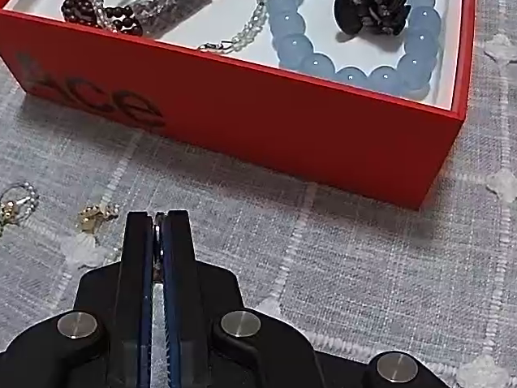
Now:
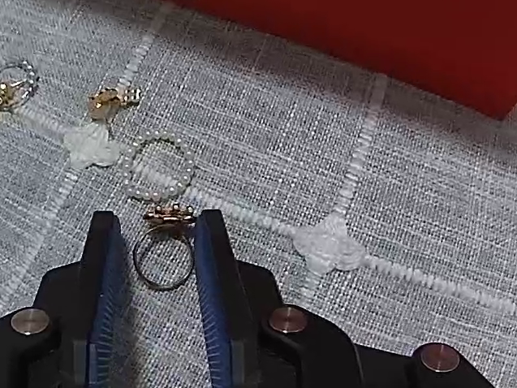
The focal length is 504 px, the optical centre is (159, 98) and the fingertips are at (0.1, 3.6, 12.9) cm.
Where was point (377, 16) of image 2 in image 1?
[299, 143]
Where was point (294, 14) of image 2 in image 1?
[236, 141]
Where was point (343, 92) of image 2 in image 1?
[280, 200]
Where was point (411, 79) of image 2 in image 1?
[337, 185]
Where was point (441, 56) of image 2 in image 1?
[355, 169]
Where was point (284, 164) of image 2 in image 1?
[231, 260]
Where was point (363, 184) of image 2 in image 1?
[293, 274]
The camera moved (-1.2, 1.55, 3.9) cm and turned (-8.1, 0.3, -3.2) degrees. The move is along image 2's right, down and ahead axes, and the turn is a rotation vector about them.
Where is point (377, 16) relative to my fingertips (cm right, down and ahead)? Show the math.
Same point in image 1: (299, 143)
Lens distortion: too large to triangulate
Depth by eye ≈ 11.8 cm
Right of the camera ≈ 5.5 cm
Down from the camera ≈ -2.1 cm
From the fingertips = (right, down, depth) - fingertips = (5.5, -2.1, 11.8) - (0.1, 3.6, 12.9) = (5.4, -5.7, -1.1) cm
Between the fingers? no
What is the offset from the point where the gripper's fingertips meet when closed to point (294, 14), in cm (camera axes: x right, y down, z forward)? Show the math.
Same point in image 1: (236, 141)
Lens distortion: too large to triangulate
Depth by eye ≈ 13.6 cm
Right of the camera ≈ 3.8 cm
Down from the camera ≈ -2.4 cm
From the fingertips = (right, down, depth) - fingertips = (3.8, -2.4, 13.6) - (0.1, 3.6, 12.9) = (3.7, -6.0, 0.7) cm
Between the fingers? no
